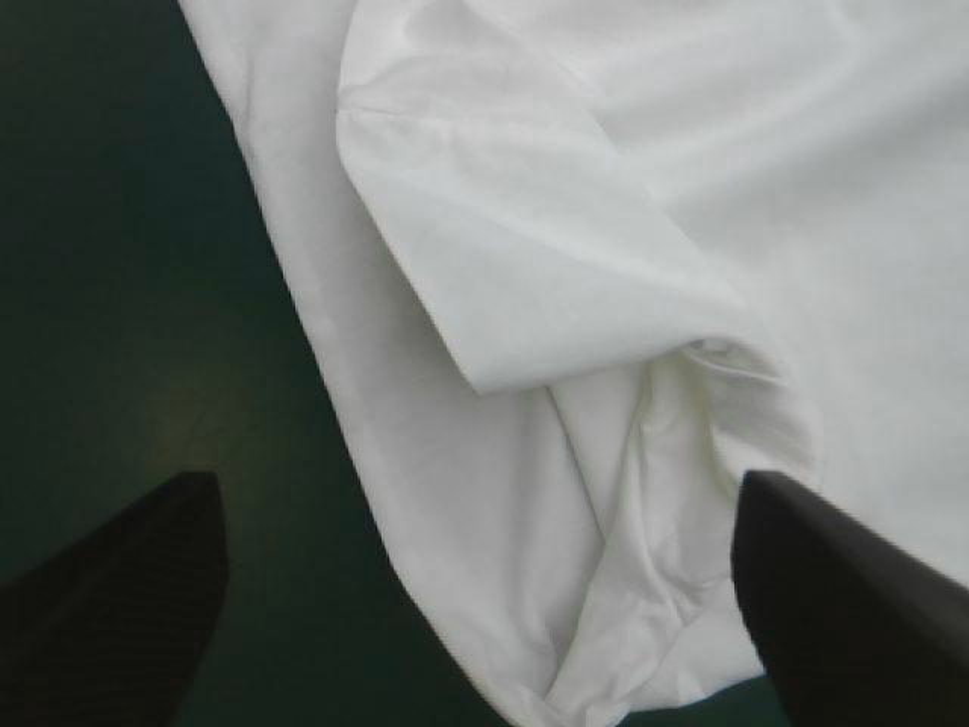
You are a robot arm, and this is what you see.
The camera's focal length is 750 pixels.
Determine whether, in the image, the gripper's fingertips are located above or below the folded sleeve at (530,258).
below
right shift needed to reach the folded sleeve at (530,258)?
yes
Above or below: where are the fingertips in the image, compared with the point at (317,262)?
below
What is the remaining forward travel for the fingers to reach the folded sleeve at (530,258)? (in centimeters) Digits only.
11.2
